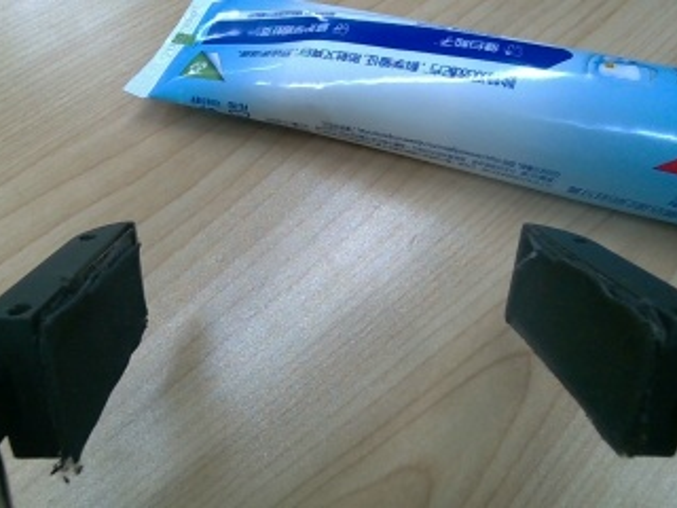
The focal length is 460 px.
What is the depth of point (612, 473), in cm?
10.8
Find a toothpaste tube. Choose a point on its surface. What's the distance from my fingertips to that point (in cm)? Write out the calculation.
Where the fingertips would meet: at (339, 262), depth ≈ 11.2 cm
Toothpaste tube: at (610, 132), depth ≈ 11.2 cm
Forward = object depth − fingertip depth = 11.2 − 11.2 = 0.0 cm
Right of the fingertips ≈ 6.7 cm
Down from the fingertips ≈ -3.2 cm
Distance = √(forward² + right² + down²) = √(0.0² + 6.7² + (-3.2)²) = 7.4 cm
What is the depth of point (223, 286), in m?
0.13
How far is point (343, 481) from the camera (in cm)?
10.9
